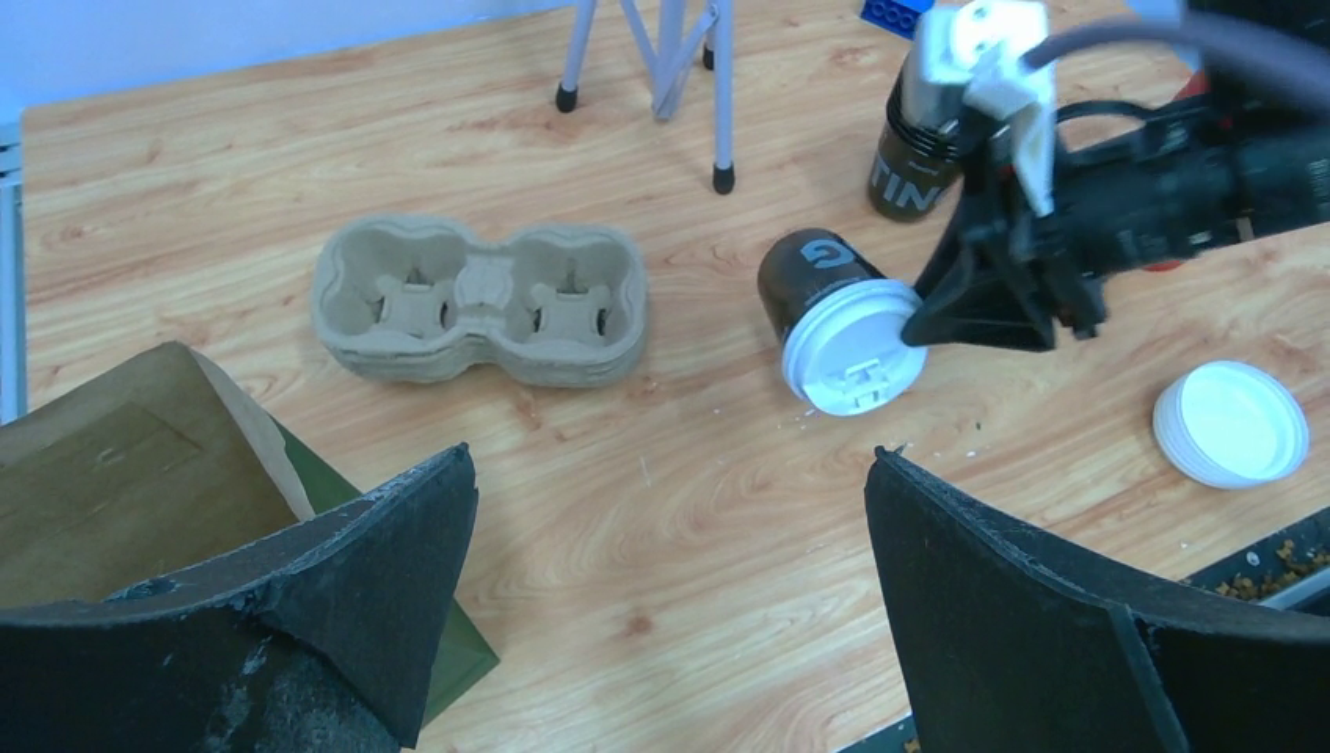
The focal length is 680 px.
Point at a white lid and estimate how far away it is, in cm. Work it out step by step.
Location: (1230, 422)
Edge pixels: (1186, 474), (1277, 383)
Apparent size = √((1277 − 1186)² + (474 − 383)²) = 129 px
Actual size ≈ 9.7 cm
Distance from the camera = focal length × actual size ÷ apparent size = 680 × 9.7 ÷ 129 = 51.1 cm
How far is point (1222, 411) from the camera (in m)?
0.50
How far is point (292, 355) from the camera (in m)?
0.50
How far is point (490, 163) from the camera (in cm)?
59.3
